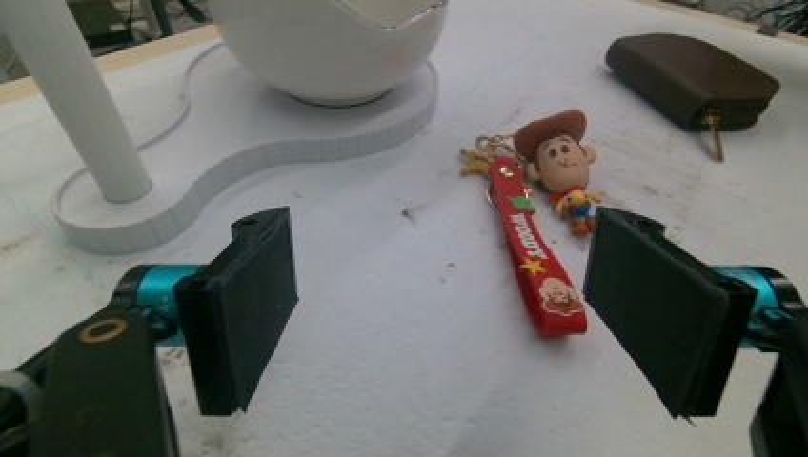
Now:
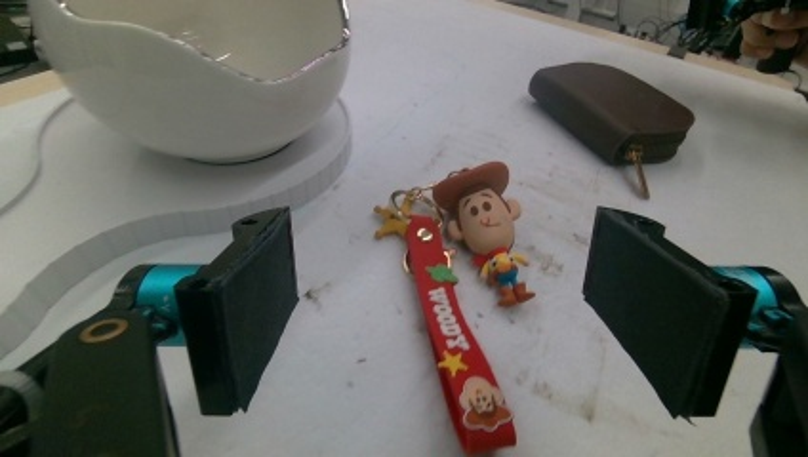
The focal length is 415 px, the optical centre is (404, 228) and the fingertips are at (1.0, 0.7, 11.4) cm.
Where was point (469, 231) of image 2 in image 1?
[547, 171]
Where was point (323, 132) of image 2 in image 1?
[414, 86]
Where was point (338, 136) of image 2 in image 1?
[427, 90]
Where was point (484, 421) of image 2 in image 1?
[560, 309]
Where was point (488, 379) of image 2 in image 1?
[564, 281]
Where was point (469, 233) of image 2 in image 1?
[547, 172]
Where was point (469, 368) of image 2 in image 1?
[547, 271]
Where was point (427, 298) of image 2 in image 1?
[509, 219]
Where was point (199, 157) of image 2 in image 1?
[312, 97]
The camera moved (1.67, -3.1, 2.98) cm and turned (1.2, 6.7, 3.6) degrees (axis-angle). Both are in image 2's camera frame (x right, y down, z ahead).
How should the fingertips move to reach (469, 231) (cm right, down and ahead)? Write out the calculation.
Same point in image 1: (547, 171)
Lens distortion: small
With the camera's turn undone = (547, 171) rotated by (-1.2, -6.7, -3.6) degrees = (491, 174)
Shift in y = 174 - 231 = -57 px
Pixels from centre = 174 - 228 = -54 px
Depth = (focal length * move down - pixels from centre * move ahead) / shift = (415 * (-3.1) - (-54) * 2.98) / (-57) = (-1286.5 - (-160.92)) / (-57) = -1125.58 / (-57) = 19.7 cm
Right of the camera = (x - centre x) * depth / focal length = (469 - 404) * 19.7 / 415 = 3.1 cm
Down from the camera = (y - centre y) * depth / focal length = (231 - 228) * 19.7 / 415 = 0.1 cm
From the fingertips = (right, down, depth) - fingertips = (3.1, 0.1, 19.7) - (1.0, 0.7, 11.4) = (2.1, -0.6, 8.3) cm
Between the fingers? no
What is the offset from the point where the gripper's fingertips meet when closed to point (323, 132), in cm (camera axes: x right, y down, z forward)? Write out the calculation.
Same point in image 1: (414, 86)
Lens distortion: small
With the camera's turn undone = (414, 86) rotated by (-1.2, -6.7, -3.6) degrees = (357, 96)
Shift in y = 96 - 132 = -36 px
Pixels from centre = 96 - 228 = -132 px
Depth = (focal length * move down - pixels from centre * move ahead) / shift = (415 * (-3.1) - (-132) * 2.98) / (-36) = (-1286.5 - (-393.36)) / (-36) = -893.14 / (-36) = 24.8 cm
Right of the camera = (x - centre x) * depth / focal length = (323 - 404) * 24.8 / 415 = -4.8 cm
Down from the camera = (y - centre y) * depth / focal length = (132 - 228) * 24.8 / 415 = -5.7 cm
From the fingertips = (right, down, depth) - fingertips = (-4.8, -5.7, 24.8) - (1.0, 0.7, 11.4) = (-5.8, -6.4, 13.4) cm
Between the fingers? no
